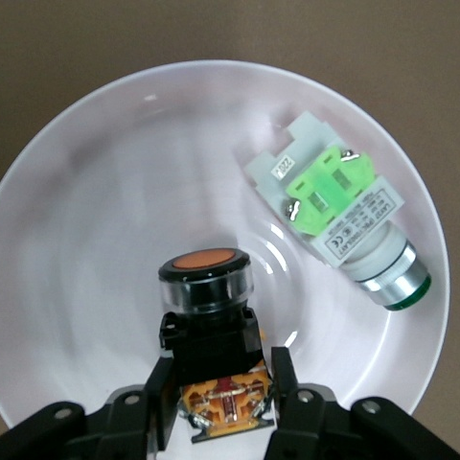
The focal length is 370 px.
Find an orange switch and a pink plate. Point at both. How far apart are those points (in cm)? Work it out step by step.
Orange switch: pixel (207, 287), depth ≈ 12.4 cm
Pink plate: pixel (57, 192), depth ≈ 14.0 cm
Difference in the image plane ≈ 6.8 cm
Depth difference = 14.0 - 12.4 = 1.6 cm
Distance = √(difference in the image plane² + depth difference²) = √(6.8² + 1.6²) = 7.0 cm
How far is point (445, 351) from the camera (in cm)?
17.7
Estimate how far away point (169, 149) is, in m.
0.146
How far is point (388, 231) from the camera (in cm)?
13.9
